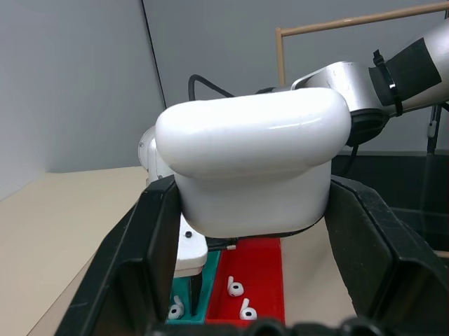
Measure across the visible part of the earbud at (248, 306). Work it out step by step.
Physical size ~ 2.0 cm
Edge pixels: (248, 299), (248, 319)
Apparent size = 319 - 299 = 20 px
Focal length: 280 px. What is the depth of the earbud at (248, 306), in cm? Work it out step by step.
Depth = focal length * physical size / apparent size = 280 * 2.0 / 20 = 28.0 cm
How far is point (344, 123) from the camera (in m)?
0.072
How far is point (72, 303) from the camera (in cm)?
5.8
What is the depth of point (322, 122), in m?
0.070
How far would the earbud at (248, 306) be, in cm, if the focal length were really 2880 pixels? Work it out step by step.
Depth = focal length * physical size / apparent size = 2880 * 2.0 / 20 = 288.0 cm
